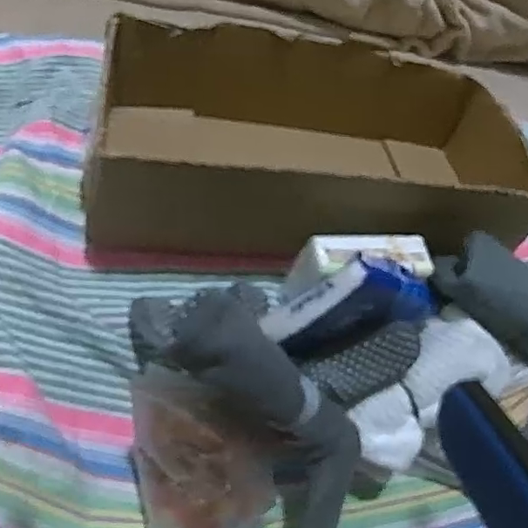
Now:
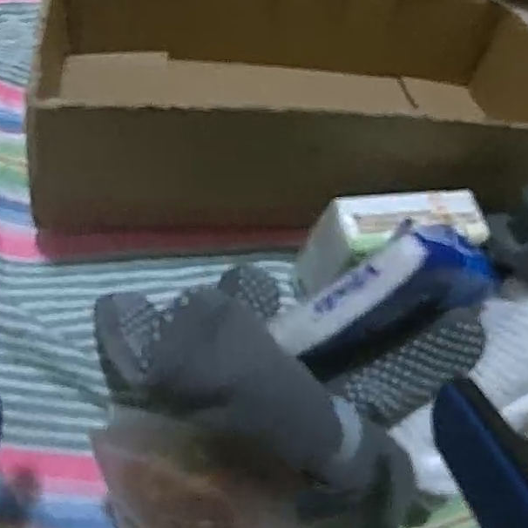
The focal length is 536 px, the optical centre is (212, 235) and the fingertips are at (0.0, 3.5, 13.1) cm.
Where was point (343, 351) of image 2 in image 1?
[310, 343]
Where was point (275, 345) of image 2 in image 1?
[263, 334]
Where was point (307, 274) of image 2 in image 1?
[289, 291]
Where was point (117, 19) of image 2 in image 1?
[153, 81]
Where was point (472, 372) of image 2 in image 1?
[410, 371]
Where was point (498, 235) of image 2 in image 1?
[442, 271]
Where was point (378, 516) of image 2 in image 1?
[332, 477]
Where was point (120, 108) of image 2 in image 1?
[162, 162]
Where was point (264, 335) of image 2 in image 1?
[255, 326]
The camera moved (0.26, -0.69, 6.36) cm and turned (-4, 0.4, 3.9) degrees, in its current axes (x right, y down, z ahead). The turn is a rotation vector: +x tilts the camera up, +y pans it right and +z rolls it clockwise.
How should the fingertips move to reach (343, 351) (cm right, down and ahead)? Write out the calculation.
Same point in image 1: (310, 343)
Lens distortion: small
Without the rotation = (310, 343) rotated by (4, -0.4, -3.9) degrees = (311, 298)
Parallax in y = 298 - 351 = -53 px
Pixels from centre = 298 - 235 = 63 px
Depth = (focal length · move down - pixels from centre · move ahead) / parallax = (536 · (-0.69) - 63 · 6.36) / (-53) = (-369.84 - 400.68) / (-53) = -770.52 / (-53) = 14.5 cm
Right of the camera ≈ 3.7 cm
Down from the camera ≈ 3.2 cm
Offset = (right, down, depth) - fingertips = (3.7, 3.2, 14.5) - (0.0, 3.5, 13.1) = (3.7, -0.3, 1.4) cm
Is that point where the fingertips would close? maybe
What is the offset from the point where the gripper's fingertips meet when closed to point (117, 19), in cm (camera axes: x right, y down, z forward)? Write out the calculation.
Same point in image 1: (153, 81)
Lens distortion: too large to triangulate
Depth by eye ≈ 24.7 cm
Right of the camera ≈ -4.7 cm
Down from the camera ≈ -10.7 cm
Offset = (right, down, depth) - fingertips = (-4.7, -10.7, 24.7) - (0.0, 3.5, 13.1) = (-4.7, -14.2, 11.6) cm
Is that point where the fingertips would close? no
